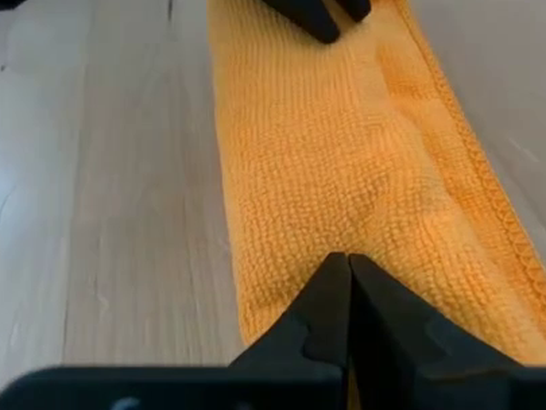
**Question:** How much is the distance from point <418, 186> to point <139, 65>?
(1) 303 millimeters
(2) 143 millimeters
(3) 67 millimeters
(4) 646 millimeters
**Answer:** (2) 143 millimeters

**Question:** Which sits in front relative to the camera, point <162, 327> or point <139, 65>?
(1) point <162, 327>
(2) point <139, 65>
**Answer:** (1) point <162, 327>

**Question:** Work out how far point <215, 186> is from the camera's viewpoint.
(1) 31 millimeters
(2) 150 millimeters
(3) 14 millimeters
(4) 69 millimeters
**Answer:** (2) 150 millimeters

